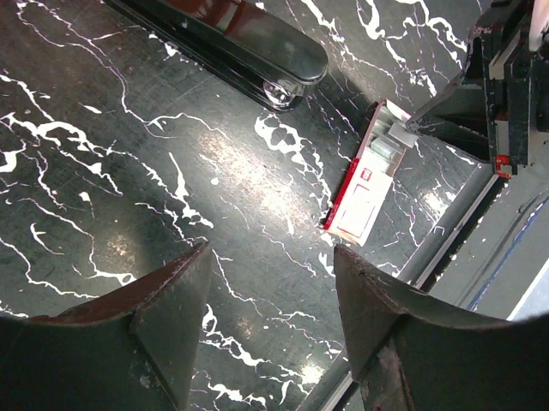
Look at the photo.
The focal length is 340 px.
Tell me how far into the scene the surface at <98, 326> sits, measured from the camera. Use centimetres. 5.7 cm.
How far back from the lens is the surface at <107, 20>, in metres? 0.220 m.
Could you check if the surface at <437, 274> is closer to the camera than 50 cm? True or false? True.
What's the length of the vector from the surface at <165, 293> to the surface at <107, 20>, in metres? 0.213 m.
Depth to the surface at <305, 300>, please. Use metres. 0.298 m.
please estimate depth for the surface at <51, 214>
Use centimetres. 22.4 cm.
